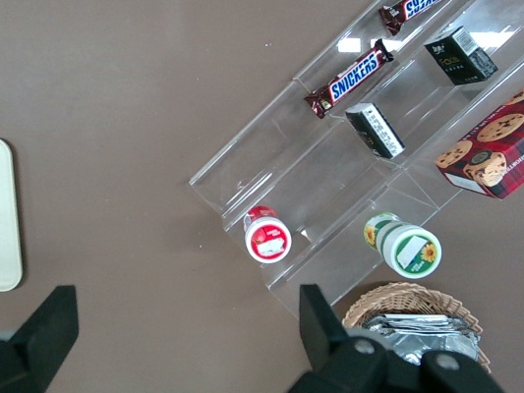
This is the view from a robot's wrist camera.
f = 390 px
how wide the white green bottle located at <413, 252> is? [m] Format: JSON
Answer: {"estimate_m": 0.045}
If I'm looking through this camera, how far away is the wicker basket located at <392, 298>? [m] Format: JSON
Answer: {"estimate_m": 0.629}
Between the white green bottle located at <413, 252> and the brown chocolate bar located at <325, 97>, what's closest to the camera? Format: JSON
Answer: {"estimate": "white green bottle"}
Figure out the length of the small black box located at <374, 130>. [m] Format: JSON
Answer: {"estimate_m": 0.077}
